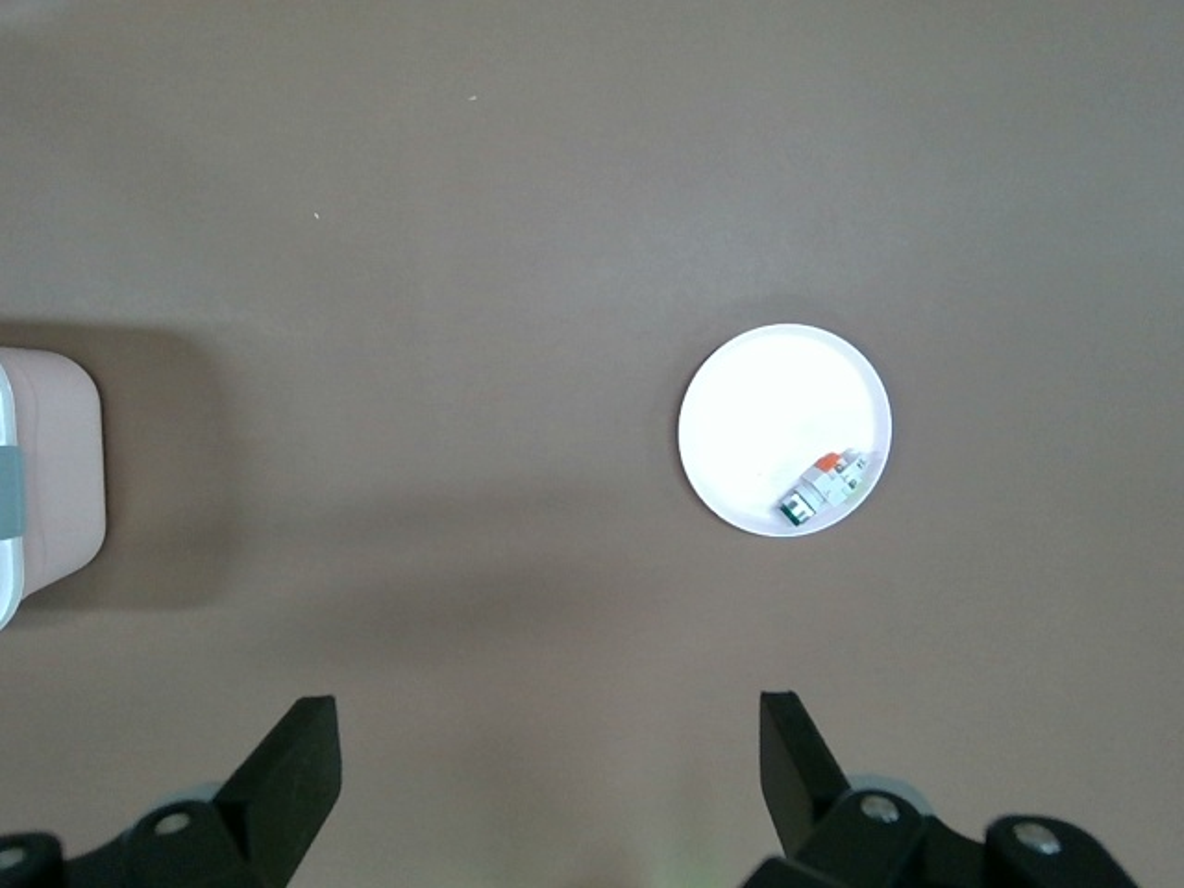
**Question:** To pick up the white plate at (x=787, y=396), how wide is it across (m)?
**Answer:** 0.18 meters wide.

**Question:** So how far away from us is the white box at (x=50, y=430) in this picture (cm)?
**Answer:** The camera is 55 centimeters from the white box at (x=50, y=430).

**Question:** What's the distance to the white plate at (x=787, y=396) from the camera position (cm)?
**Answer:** 63 centimeters from the camera.

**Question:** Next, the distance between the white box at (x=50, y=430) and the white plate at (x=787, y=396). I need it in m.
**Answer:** Just about 0.59 meters.

